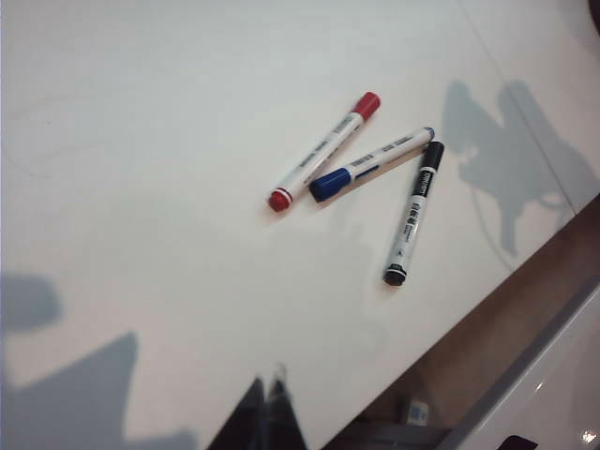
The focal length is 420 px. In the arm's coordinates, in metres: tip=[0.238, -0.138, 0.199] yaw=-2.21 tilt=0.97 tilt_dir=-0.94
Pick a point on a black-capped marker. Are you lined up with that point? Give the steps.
Black-capped marker: pixel (395, 277)
Going straight down, the gripper lands at: (164, 400)
Error right in the picture ≈ 0.156 m
Error up in the picture ≈ 0.092 m
Picture right, in the arm's axes = (cos(yaw), sin(yaw)) = (cos(-2.21), sin(-2.21)) = (-0.597, -0.803)
Picture up, in the arm's axes = (-sin(yaw), cos(yaw)) = (0.803, -0.597)
Move = error right × picture right + error up × picture up = 0.156 × (-0.597, -0.803) + 0.092 × (0.803, -0.597) = (-0.019, -0.180) m
Target = tip + move = (0.238, -0.138) + (-0.019, -0.180) = (0.219, -0.318) m
Distance to move = √((-0.019)² + (-0.180)²) = 0.181 m
Lined up (within 0.02 m)? 0.181 ≥ 0.02, so no
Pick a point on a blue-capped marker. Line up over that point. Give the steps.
Blue-capped marker: pixel (325, 187)
Going straight down, the gripper lands at: (164, 400)
Error right in the picture ≈ 0.090 m
Error up in the picture ≈ 0.149 m
Picture right, in the arm's axes = (cos(yaw), sin(yaw)) = (cos(-2.21), sin(-2.21)) = (-0.597, -0.803)
Picture up, in the arm's axes = (-sin(yaw), cos(yaw)) = (0.803, -0.597)
Move = error right × picture right + error up × picture up = 0.090 × (-0.597, -0.803) + 0.149 × (0.803, -0.597) = (0.066, -0.161) m
Target = tip + move = (0.238, -0.138) + (0.066, -0.161) = (0.304, -0.299) m
Distance to move = √(0.066² + (-0.161)²) = 0.174 m
Lined up before moving (within 0.02 m)? 0.174 ≥ 0.02, so no
